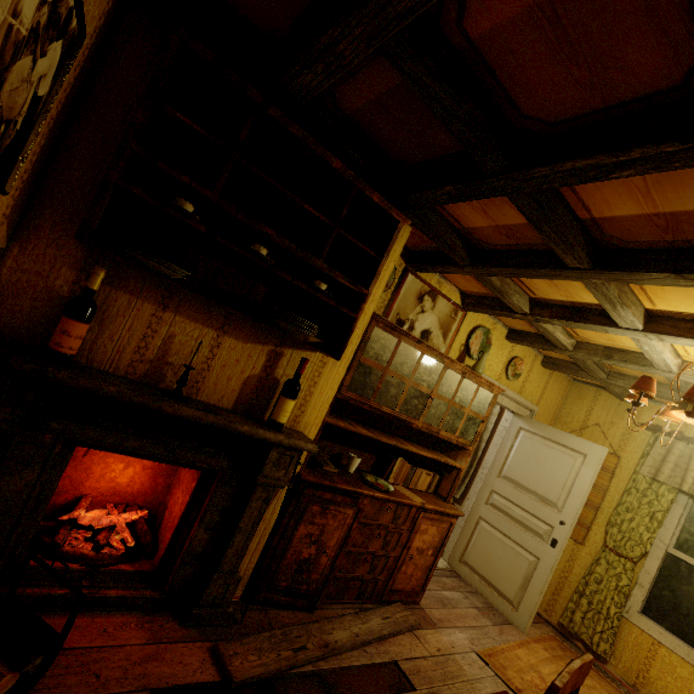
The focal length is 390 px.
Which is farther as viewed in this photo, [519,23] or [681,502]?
[681,502]

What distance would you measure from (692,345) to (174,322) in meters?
3.11

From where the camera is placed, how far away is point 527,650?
3.56 m

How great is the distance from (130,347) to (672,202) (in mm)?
2531

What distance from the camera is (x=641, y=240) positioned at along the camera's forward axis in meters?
1.88

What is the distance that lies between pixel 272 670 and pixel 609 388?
14.5 ft

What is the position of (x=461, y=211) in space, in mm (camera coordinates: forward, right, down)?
(2413, 711, -832)

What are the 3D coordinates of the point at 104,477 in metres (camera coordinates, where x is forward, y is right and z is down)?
(2.52, -1.56, 0.84)

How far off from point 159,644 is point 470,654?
2.52 metres

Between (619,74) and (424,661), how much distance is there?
3.58 metres

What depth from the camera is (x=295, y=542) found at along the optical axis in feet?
8.84

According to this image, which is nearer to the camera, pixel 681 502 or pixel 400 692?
pixel 400 692

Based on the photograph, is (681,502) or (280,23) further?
(681,502)

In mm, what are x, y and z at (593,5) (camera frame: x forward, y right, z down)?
(1061, 666, -918)

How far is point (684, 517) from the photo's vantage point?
3.90m

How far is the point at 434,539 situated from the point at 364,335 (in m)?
2.09

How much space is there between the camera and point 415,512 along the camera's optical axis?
330 centimetres

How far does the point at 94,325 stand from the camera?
1908 millimetres

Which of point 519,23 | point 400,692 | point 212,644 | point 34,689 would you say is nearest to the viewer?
point 519,23

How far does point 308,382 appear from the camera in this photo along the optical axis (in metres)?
2.56

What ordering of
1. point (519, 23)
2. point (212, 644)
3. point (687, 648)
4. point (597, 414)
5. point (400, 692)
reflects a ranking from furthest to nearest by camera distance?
point (597, 414), point (687, 648), point (400, 692), point (212, 644), point (519, 23)

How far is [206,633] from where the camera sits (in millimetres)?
2233

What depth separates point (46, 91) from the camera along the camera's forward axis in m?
1.28
